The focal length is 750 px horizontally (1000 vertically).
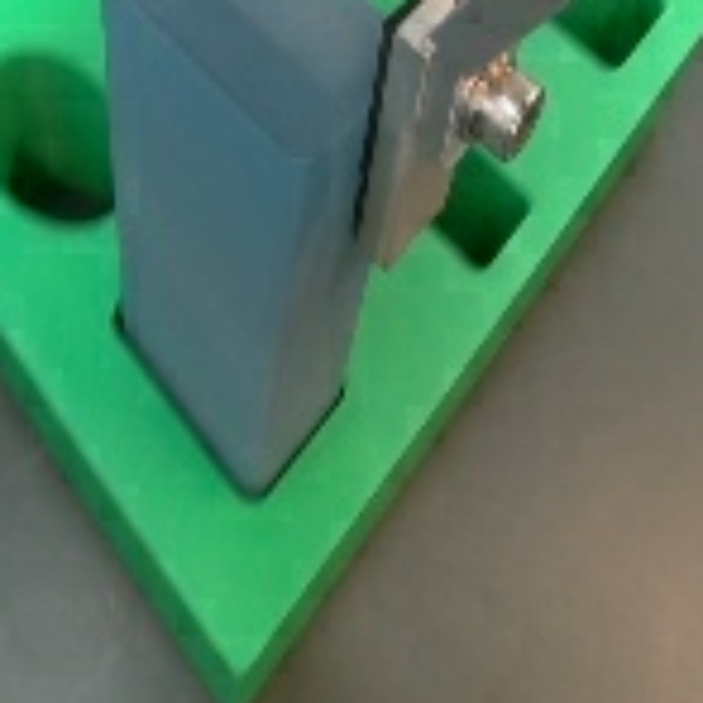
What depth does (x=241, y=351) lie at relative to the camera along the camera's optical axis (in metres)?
0.14

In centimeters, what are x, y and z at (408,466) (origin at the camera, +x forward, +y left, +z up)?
(20.1, -1.4, -2.2)

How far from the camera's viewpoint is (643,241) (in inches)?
10.98

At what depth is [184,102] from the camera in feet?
0.39

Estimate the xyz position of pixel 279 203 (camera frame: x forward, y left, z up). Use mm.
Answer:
(115, 11, 17)

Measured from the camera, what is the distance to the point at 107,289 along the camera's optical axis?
18.1 centimetres

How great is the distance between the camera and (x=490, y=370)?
249mm

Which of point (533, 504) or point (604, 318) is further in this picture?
point (604, 318)

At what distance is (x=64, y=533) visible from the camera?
0.675 ft

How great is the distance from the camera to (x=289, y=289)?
0.13 metres

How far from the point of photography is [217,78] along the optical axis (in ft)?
0.37

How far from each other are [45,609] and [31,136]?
110 millimetres

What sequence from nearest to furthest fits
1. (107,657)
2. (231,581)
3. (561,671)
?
(231,581)
(107,657)
(561,671)

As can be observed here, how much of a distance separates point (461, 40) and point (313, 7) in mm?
29

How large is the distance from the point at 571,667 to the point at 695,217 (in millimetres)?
137

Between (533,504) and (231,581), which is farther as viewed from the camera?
(533,504)

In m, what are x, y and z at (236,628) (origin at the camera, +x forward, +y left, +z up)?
(0.158, 0.024, -0.043)

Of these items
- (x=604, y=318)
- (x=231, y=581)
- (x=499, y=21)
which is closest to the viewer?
(x=499, y=21)

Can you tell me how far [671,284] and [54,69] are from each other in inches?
8.34

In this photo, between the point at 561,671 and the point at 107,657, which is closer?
the point at 107,657

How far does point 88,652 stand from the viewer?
19.6 cm

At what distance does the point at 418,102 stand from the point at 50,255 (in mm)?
114

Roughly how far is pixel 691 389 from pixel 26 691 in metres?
0.21
